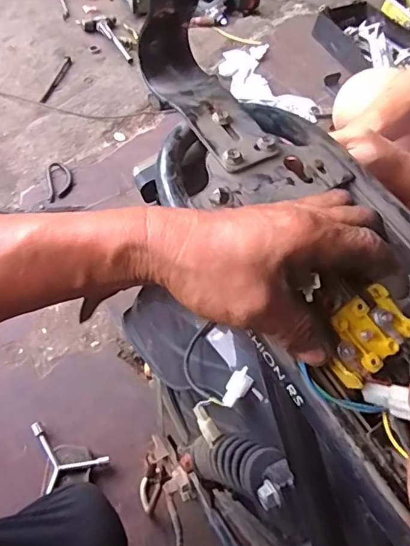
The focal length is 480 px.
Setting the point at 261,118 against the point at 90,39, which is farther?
the point at 90,39

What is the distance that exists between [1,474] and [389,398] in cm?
63.3

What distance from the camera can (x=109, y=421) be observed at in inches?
31.09

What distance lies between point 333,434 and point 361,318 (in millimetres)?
64

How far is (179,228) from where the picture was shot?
0.24 metres

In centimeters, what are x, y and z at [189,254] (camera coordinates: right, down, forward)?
(-1.0, -1.1, 24.0)

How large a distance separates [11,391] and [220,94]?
622 millimetres

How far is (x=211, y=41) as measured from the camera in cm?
144.1

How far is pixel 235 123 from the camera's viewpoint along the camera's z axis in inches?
14.09

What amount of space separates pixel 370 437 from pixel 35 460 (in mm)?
603

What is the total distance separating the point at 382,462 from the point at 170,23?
317 millimetres

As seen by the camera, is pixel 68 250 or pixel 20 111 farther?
pixel 20 111

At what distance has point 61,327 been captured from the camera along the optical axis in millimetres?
848

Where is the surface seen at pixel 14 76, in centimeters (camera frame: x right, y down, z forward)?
(-55.9, -57.8, 127.5)

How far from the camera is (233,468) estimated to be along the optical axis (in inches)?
16.19

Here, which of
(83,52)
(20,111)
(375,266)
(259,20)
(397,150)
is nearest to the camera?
(375,266)

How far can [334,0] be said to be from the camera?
5.191 ft

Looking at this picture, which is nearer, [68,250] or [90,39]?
[68,250]

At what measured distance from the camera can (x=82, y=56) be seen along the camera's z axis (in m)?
1.34

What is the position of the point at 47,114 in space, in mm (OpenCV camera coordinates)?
(-420, -424, 1180)

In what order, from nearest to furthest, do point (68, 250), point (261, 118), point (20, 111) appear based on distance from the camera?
1. point (68, 250)
2. point (261, 118)
3. point (20, 111)

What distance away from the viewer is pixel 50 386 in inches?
31.49

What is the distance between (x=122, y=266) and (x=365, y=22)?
1.47m
